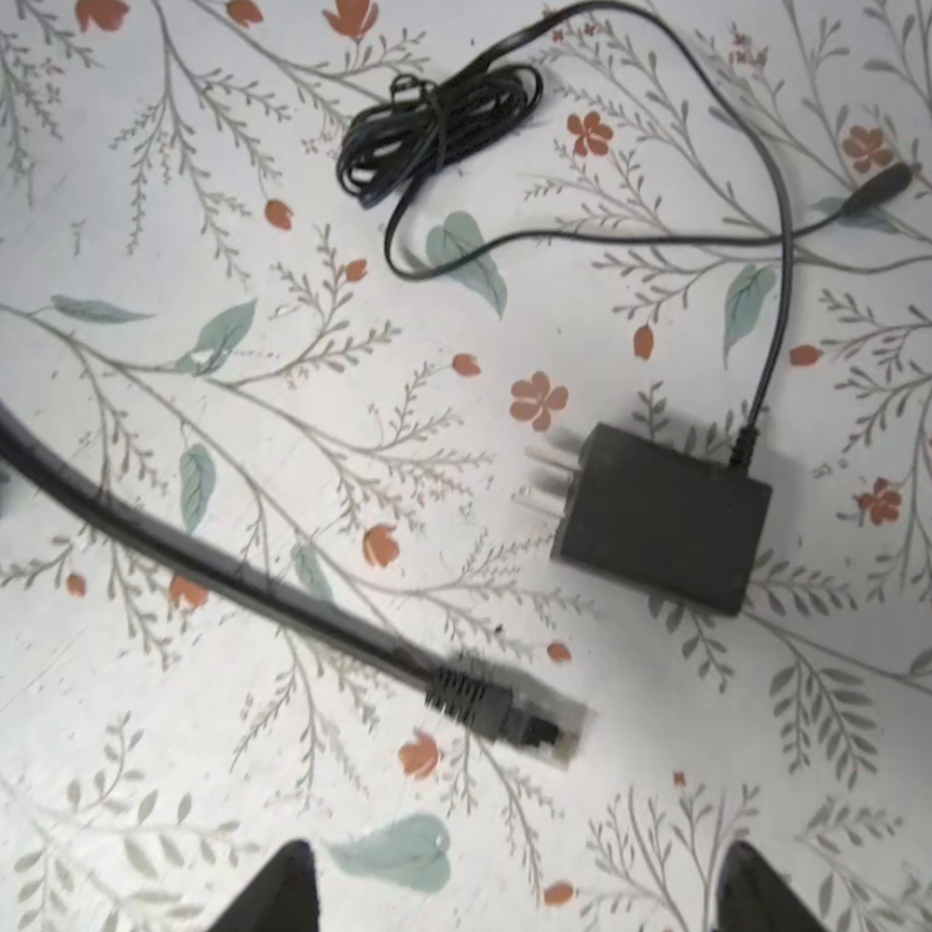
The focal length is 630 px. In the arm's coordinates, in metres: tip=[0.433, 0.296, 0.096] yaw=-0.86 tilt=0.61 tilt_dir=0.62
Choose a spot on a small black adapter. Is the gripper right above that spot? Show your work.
Small black adapter: pixel (661, 526)
Spot straight below the gripper: (493, 755)
Gap right in the picture ≈ 0.041 m
Gap up in the picture ≈ 0.058 m
Picture right, in the arm's axes = (cos(yaw), sin(yaw)) = (cos(-0.86), sin(-0.86)) = (0.652, -0.758)
Picture up, in the arm's axes = (-sin(yaw), cos(yaw)) = (0.758, 0.652)
Move = gap right × picture right + gap up × picture up = 0.041 × (0.652, -0.758) + 0.058 × (0.758, 0.652) = (0.071, 0.007) m
New position = tip + move = (0.433, 0.296) + (0.071, 0.007) = (0.504, 0.303) m
Distance to move = √(0.071² + 0.007²) = 0.071 m
Lined up (within 0.02 m)? 0.071 ≥ 0.02, so no
